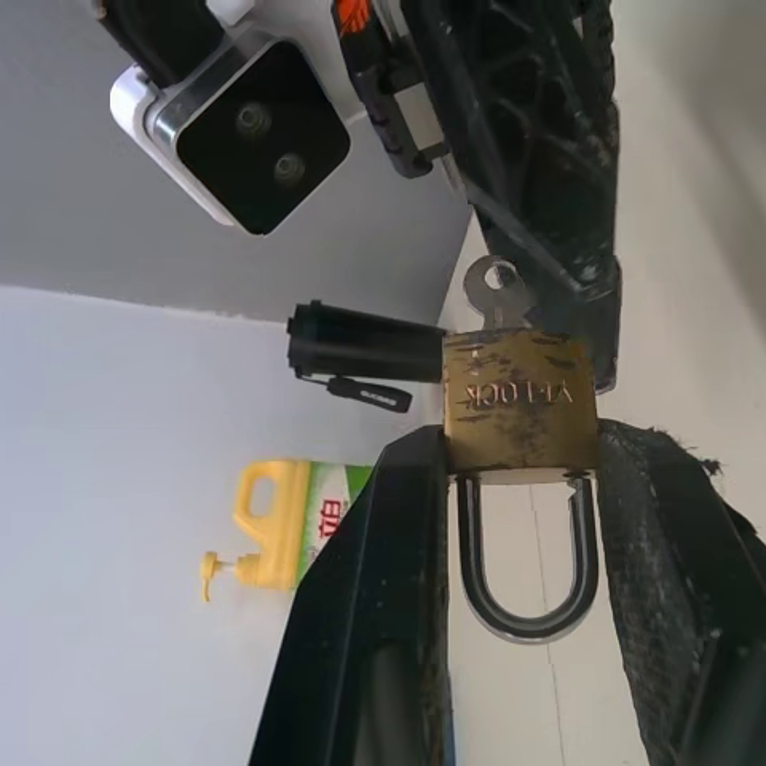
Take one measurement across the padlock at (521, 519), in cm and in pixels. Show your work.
Real size ≈ 5.1 cm
Opposite edges: (521, 329), (521, 640)
Apparent size = 640 − 329 = 311 px
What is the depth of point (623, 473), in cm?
8.4
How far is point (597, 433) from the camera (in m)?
0.094
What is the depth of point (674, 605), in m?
0.064
